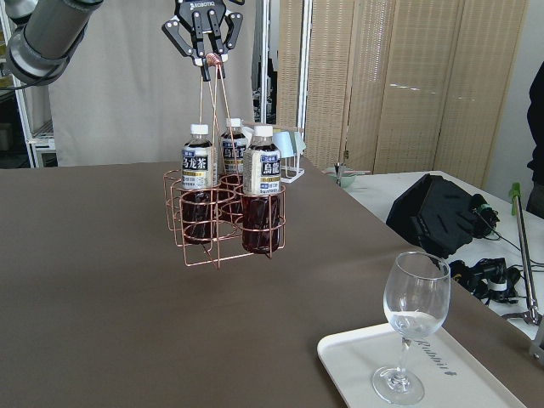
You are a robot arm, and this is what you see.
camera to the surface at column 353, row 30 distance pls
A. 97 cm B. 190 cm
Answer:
B. 190 cm
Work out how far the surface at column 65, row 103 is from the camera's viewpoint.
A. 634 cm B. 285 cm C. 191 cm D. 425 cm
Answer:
C. 191 cm
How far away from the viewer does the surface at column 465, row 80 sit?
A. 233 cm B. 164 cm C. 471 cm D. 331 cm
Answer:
A. 233 cm
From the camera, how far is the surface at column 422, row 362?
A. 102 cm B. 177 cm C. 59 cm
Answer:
C. 59 cm
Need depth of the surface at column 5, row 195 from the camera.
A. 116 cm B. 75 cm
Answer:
A. 116 cm
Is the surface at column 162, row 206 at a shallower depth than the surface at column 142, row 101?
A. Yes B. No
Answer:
A. Yes
